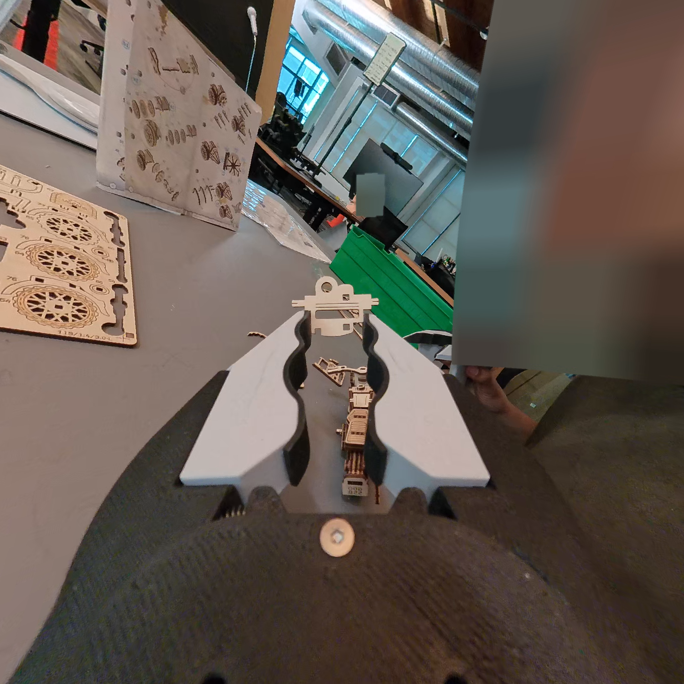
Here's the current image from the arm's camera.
**Question:** At what distance from the camera does pixel (x=128, y=56) appear (m)? Round it.
**Answer:** about 0.24 meters

**Question:** Pixel (x=332, y=444): less than 0.12 meters from camera? (yes/no)
**Answer:** no

**Question:** Estimate the camera's range to pixel (x=610, y=595). Use m. Round it.
**Answer:** about 0.18 meters

**Question:** Determine the distance from pixel (x=57, y=404) to pixel (x=153, y=595). Use m. Round it.
**Answer:** about 0.13 meters

**Question:** Which is farther out, pixel (x=153, y=595) or pixel (x=57, y=404)?
**Answer:** pixel (x=57, y=404)

